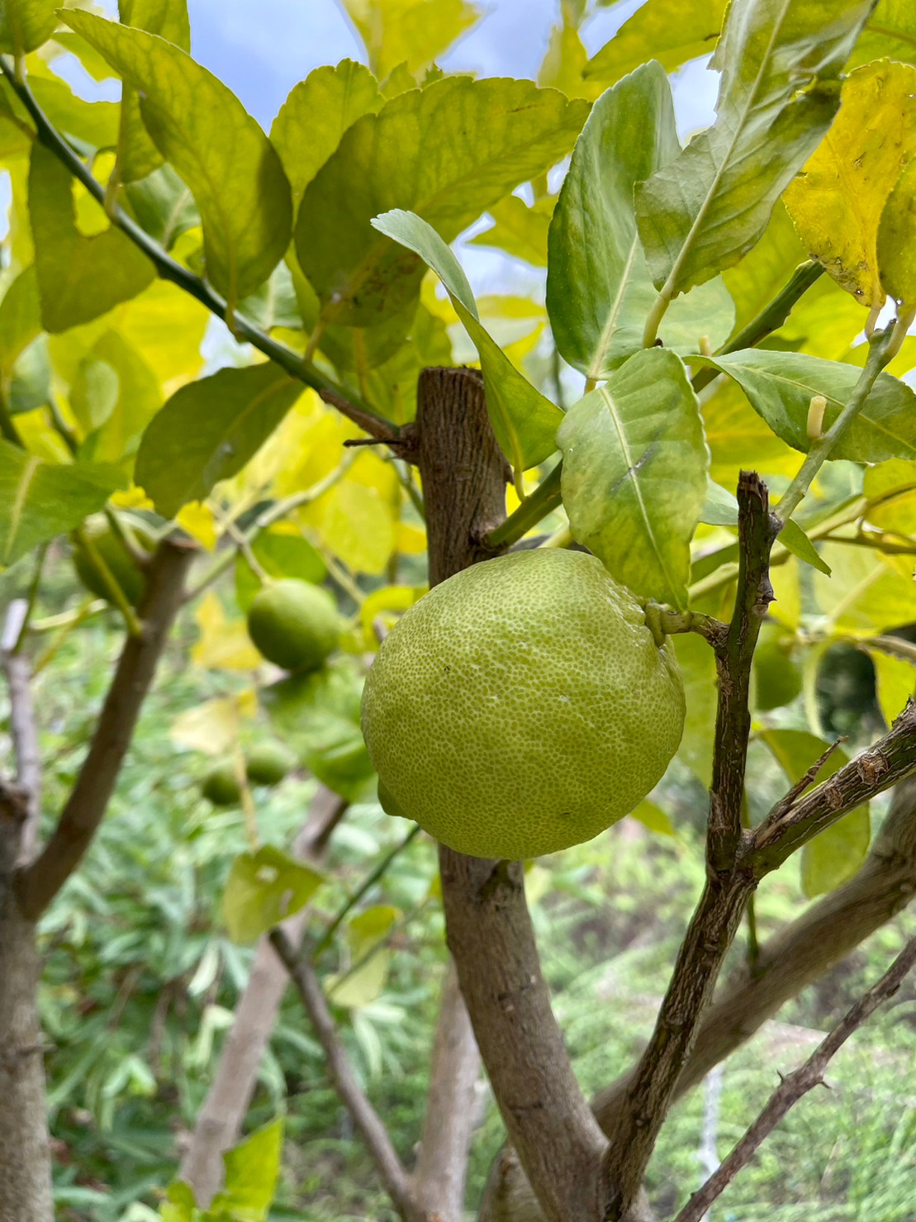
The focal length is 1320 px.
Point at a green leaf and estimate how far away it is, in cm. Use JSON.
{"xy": [611, 237], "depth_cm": 34.1}
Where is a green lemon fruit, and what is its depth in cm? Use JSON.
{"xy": [522, 706], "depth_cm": 31.7}
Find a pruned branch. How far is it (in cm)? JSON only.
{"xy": [721, 869], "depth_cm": 31.6}
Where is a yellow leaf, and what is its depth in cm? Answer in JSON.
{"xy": [214, 724], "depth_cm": 70.7}
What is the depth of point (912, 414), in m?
0.315
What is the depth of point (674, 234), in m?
0.315
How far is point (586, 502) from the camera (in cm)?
28.9
